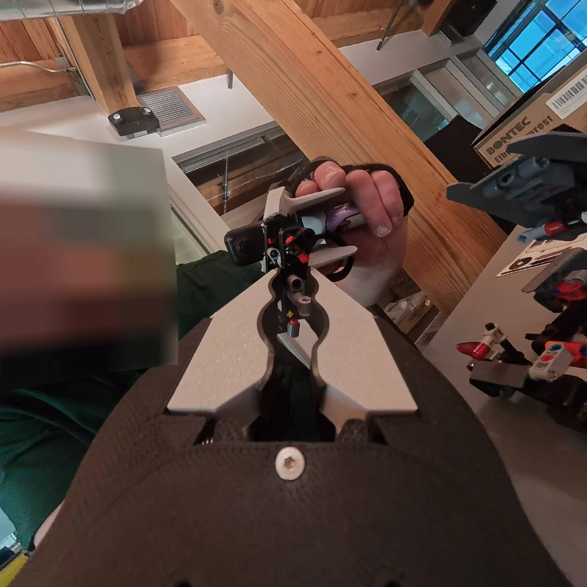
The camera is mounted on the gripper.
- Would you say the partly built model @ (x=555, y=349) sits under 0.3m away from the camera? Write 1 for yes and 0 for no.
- 1
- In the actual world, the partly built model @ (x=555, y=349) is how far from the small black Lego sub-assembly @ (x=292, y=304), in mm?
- 142mm
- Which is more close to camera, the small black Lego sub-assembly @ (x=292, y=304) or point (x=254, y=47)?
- the small black Lego sub-assembly @ (x=292, y=304)
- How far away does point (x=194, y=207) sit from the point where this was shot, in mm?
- 1869mm
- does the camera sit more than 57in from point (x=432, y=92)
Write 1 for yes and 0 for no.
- 1
